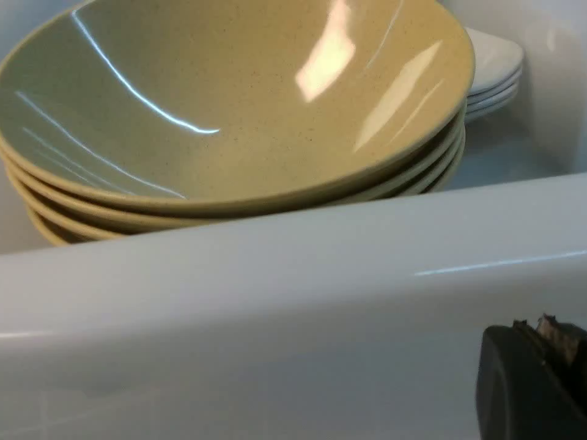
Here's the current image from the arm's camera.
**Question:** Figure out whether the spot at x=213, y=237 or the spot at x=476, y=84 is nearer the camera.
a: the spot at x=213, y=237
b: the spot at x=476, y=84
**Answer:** a

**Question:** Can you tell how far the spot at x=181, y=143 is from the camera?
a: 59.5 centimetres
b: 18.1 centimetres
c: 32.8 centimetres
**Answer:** c

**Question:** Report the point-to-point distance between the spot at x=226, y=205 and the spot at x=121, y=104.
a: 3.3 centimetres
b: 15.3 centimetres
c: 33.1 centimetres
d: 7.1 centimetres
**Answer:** b

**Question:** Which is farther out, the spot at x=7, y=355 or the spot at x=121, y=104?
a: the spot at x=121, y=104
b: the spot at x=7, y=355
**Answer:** a

